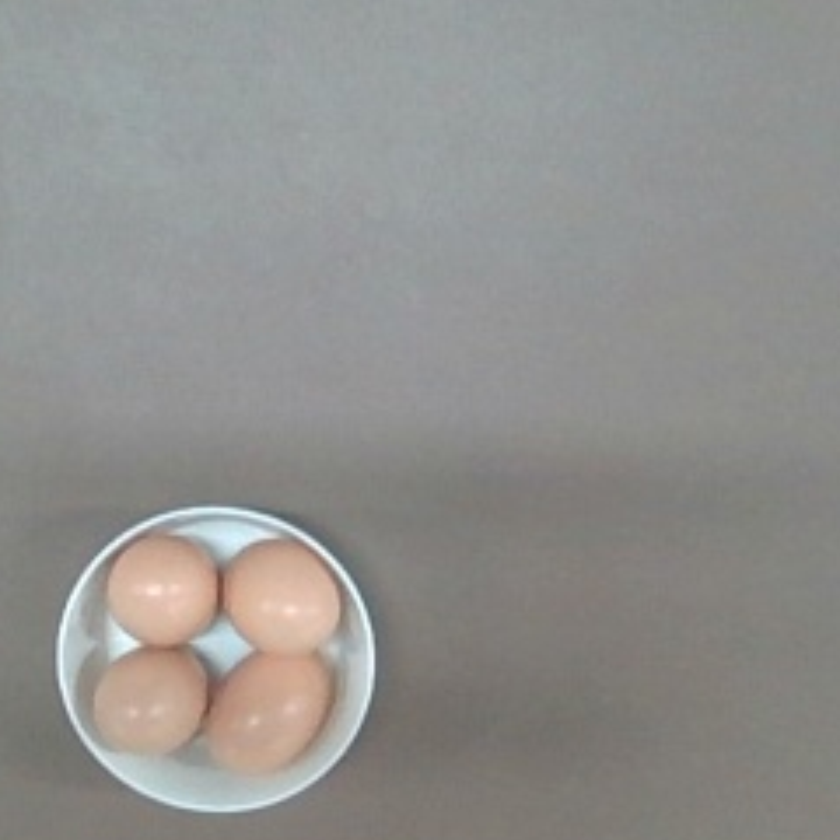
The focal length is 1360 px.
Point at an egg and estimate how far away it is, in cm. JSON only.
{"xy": [285, 607], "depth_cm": 49.7}
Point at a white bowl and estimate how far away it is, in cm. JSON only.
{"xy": [183, 782], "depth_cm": 52.1}
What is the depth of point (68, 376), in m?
0.53
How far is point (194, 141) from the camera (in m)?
0.51
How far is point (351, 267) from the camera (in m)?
0.52
